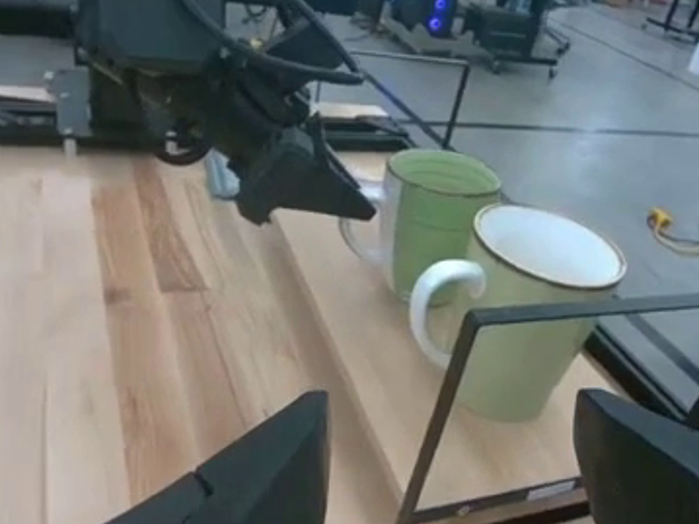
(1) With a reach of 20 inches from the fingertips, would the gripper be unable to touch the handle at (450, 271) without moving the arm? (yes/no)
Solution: no
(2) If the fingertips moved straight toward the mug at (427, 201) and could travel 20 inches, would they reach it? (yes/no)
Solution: yes
